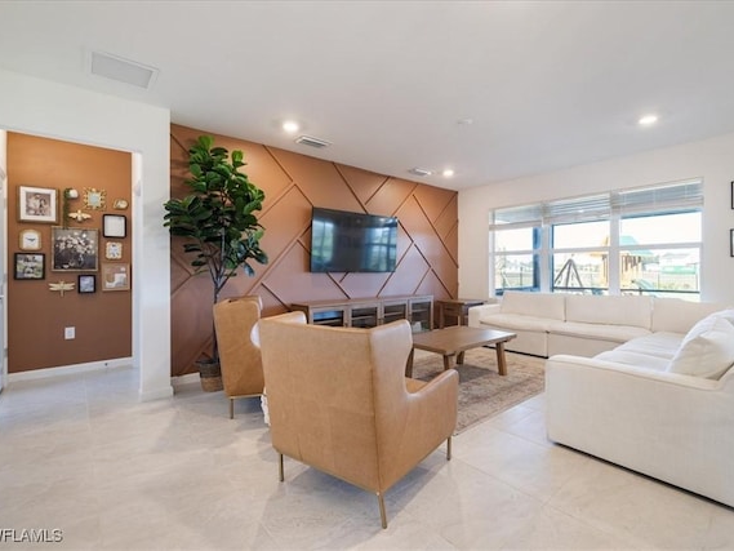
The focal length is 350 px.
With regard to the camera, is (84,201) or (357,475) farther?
(84,201)

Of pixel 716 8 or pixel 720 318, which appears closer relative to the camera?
pixel 716 8

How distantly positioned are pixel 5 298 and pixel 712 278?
24.9ft

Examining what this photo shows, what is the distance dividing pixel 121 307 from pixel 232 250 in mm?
2026

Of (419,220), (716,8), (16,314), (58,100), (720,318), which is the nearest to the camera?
(716,8)

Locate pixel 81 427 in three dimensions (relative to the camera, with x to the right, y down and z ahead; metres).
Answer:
(-2.10, 1.13, 2.71)

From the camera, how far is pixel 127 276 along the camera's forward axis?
4.40 m

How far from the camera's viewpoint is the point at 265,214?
4.24m

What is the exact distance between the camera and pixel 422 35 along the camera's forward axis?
2192 mm

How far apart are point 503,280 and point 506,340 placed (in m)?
2.61

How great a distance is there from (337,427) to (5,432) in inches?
105

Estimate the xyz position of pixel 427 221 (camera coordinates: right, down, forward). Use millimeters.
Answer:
(1090, -951, 6088)

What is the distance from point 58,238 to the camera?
13.3ft

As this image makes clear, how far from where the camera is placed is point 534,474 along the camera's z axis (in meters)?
1.93

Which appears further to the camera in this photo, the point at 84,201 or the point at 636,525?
the point at 84,201

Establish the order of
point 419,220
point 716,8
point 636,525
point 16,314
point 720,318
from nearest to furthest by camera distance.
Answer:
1. point 636,525
2. point 716,8
3. point 720,318
4. point 16,314
5. point 419,220

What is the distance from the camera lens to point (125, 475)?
6.80 feet

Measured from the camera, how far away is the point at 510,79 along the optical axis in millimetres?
2653

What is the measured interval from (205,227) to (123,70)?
4.21ft

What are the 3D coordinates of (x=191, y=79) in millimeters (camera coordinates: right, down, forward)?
(-1356, -1530, 2810)

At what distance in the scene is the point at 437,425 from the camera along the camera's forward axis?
6.24 ft

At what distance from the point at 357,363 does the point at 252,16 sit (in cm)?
210

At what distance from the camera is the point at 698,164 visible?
3.85 meters
